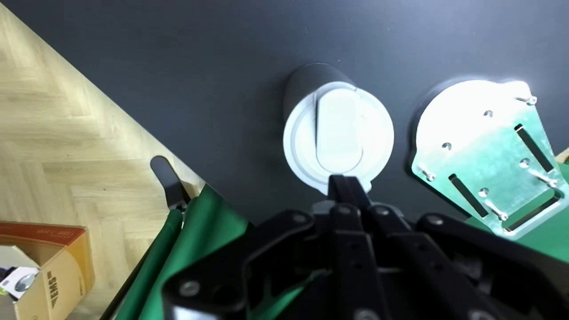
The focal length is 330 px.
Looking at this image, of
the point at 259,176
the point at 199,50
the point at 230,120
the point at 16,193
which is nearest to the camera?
the point at 199,50

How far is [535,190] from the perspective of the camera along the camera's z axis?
1.650ft

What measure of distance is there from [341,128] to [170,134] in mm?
340

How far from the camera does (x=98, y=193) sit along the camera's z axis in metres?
1.353

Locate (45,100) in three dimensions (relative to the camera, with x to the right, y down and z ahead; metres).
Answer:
(-0.907, -0.230, 1.230)

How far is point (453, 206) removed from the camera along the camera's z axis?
53.5 cm

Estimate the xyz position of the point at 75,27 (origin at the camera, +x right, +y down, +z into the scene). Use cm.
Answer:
(-29.0, -18.5, 45.1)

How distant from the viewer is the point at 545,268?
9.6 centimetres

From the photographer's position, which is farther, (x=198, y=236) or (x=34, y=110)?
(x=34, y=110)

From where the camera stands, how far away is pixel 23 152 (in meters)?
1.304

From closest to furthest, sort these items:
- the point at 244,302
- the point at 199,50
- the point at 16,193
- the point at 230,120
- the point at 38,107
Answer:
1. the point at 244,302
2. the point at 199,50
3. the point at 230,120
4. the point at 38,107
5. the point at 16,193

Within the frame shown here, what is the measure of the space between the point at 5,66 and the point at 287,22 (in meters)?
1.284

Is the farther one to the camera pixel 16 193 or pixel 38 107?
pixel 16 193

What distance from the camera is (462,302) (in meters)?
0.073

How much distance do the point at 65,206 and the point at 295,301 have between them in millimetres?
1599

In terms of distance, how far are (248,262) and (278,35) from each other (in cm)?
40.8

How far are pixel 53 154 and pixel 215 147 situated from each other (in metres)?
1.138

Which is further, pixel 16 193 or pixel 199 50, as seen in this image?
pixel 16 193

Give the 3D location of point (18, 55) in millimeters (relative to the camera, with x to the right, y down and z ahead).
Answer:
(-965, -384, 1178)

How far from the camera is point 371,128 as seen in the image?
0.818 ft

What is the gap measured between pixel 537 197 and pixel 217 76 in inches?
20.67

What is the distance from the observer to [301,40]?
17.75 inches

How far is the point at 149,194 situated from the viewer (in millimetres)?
1352
